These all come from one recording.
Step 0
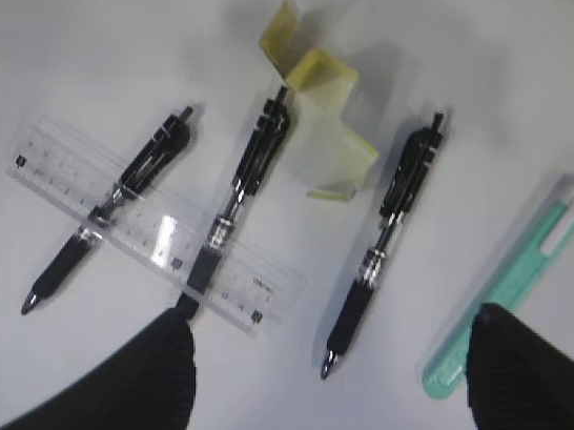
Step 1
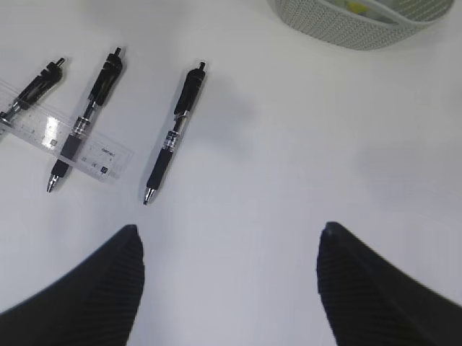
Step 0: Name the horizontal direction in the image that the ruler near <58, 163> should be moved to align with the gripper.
right
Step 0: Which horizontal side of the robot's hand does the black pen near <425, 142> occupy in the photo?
right
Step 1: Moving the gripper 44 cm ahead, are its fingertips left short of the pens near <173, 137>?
no
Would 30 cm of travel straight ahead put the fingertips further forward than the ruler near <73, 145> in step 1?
yes
